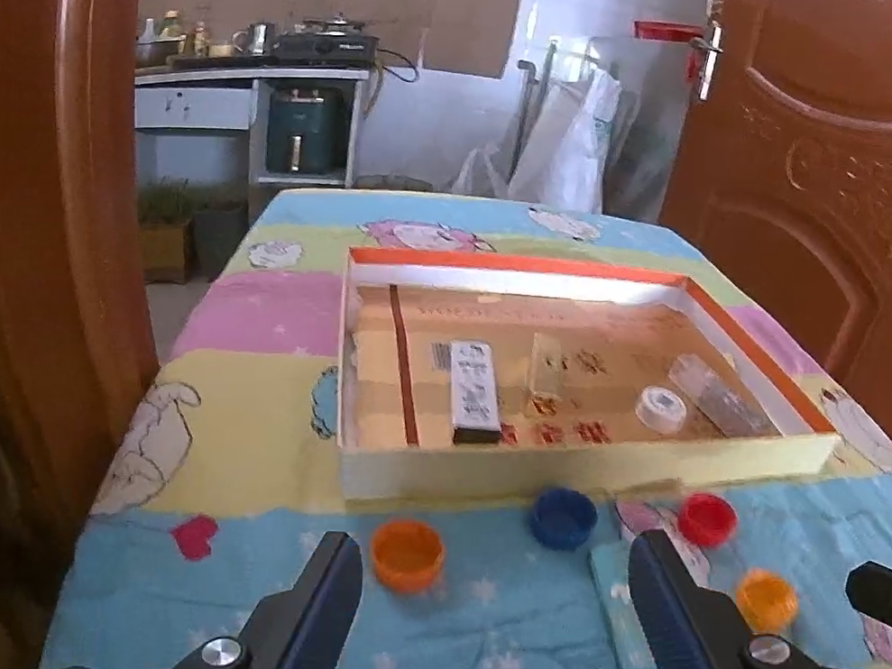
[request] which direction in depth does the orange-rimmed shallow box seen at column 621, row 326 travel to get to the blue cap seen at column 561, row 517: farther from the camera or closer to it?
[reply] closer
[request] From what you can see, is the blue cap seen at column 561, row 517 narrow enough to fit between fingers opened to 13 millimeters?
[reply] no
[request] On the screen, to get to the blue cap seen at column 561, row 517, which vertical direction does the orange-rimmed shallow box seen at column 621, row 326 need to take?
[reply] down
